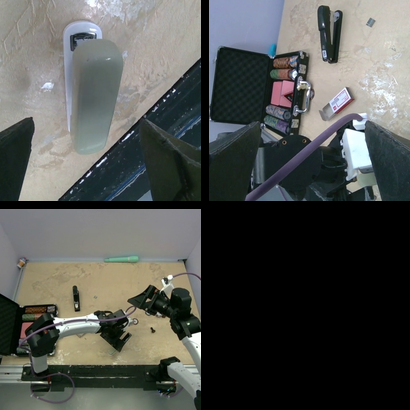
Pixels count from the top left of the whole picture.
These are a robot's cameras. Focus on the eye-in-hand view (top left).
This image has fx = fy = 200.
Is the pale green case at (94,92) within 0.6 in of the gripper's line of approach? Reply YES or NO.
NO
